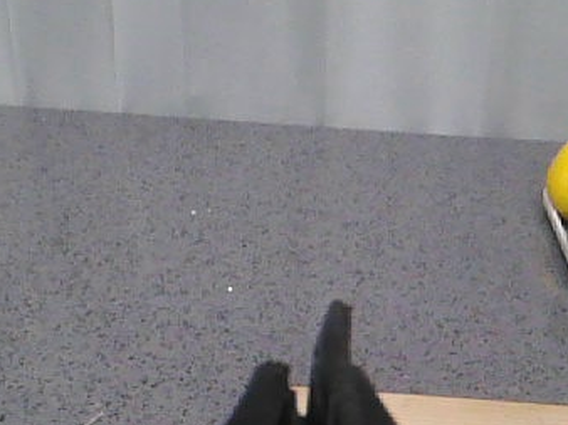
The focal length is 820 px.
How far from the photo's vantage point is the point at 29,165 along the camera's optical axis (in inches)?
25.74

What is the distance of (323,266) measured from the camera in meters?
0.525

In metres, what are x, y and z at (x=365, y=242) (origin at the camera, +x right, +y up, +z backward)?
(0.055, -0.020, -0.553)

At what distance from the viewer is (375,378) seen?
0.425 metres

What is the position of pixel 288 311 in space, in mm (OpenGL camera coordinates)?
(2, -58, -478)

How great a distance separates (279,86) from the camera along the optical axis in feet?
2.399

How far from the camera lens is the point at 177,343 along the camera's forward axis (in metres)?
0.449

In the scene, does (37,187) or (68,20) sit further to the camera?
(68,20)

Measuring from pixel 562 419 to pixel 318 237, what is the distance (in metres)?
0.226

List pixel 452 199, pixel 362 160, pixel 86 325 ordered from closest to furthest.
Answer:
pixel 86 325 → pixel 452 199 → pixel 362 160

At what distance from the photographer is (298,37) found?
70.9 centimetres

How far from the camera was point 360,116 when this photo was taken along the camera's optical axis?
73.5 centimetres

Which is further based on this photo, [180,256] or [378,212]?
[378,212]

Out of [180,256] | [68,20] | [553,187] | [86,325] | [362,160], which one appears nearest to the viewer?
[86,325]

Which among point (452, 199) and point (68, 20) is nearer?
point (452, 199)

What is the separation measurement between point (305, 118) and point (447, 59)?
5.33 inches

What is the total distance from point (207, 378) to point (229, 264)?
115mm

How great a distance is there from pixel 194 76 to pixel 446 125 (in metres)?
0.227

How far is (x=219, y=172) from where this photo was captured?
649mm

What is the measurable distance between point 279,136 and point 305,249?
0.198 meters

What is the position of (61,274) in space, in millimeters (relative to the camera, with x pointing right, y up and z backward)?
(-136, -38, -510)

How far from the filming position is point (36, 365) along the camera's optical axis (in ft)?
1.416

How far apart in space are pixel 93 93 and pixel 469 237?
0.375 m
